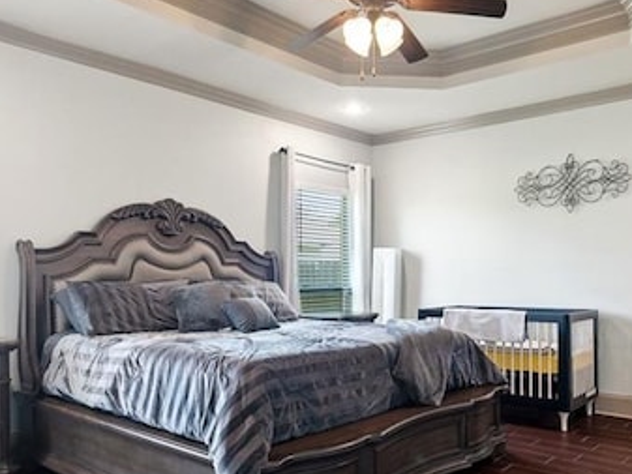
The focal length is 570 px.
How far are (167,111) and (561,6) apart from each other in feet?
9.69

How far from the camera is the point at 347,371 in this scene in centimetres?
271

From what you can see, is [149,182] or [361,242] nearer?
[149,182]

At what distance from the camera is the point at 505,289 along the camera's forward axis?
16.9 feet

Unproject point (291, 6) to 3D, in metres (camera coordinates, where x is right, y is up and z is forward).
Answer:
(-0.14, 1.51, 3.98)

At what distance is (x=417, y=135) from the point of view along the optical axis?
5.99 meters

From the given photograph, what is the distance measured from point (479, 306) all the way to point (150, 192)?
2999 millimetres

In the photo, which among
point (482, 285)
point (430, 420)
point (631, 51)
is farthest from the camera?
point (482, 285)

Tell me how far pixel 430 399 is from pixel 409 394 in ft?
0.39

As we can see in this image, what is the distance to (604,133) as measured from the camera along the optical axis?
4.59 meters

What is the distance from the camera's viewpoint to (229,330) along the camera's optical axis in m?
3.84

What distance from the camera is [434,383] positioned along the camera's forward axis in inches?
119

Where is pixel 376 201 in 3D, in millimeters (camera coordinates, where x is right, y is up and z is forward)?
(687, 380, 6345)

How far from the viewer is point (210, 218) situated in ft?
15.7

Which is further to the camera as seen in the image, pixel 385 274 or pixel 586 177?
pixel 385 274

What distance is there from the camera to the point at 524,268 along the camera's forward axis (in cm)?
503

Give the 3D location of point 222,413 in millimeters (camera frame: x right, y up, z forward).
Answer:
(-358, -696, 2260)

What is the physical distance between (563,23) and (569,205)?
1539mm

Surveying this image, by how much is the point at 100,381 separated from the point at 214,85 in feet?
8.86

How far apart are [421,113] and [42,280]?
3.46 meters

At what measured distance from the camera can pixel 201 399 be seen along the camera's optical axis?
7.88 feet

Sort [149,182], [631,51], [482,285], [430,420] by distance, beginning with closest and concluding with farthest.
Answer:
1. [430,420]
2. [631,51]
3. [149,182]
4. [482,285]
